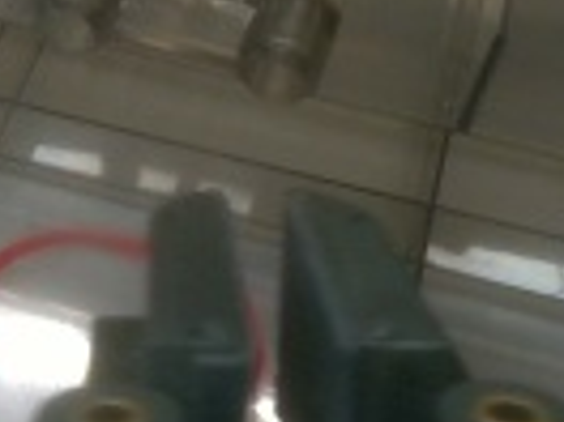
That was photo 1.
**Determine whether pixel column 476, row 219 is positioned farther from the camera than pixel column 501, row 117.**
Yes

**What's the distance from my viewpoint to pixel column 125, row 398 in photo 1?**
7.2 cm

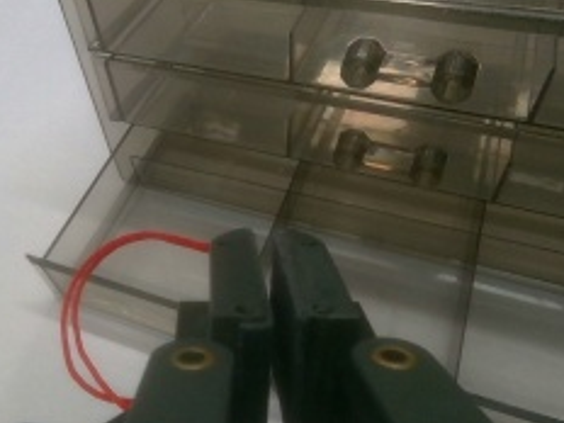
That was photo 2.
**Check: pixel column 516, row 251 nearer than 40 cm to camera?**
Yes

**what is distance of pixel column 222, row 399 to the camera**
6.1 cm

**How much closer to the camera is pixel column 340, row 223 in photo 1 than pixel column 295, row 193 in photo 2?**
13.6 cm

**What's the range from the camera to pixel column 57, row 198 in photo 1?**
15.7 cm

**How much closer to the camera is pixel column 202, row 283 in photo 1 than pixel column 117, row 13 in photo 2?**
9.3 cm

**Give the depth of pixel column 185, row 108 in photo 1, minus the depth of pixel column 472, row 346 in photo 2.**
-3.0 cm

